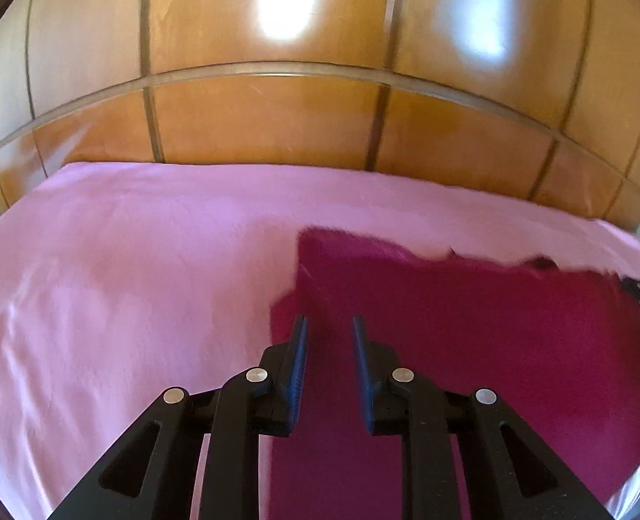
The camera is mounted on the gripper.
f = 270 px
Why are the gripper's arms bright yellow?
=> They aren't yellow, they're black.
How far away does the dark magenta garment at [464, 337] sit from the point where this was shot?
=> 179 mm
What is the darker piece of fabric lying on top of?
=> It is lying on a light pink cloth.
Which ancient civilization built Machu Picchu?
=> The Inca.
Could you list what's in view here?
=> I can see a dark magenta cloth, a light pink cloth, a glossy brown panelled surface and a black two-fingered gripper.
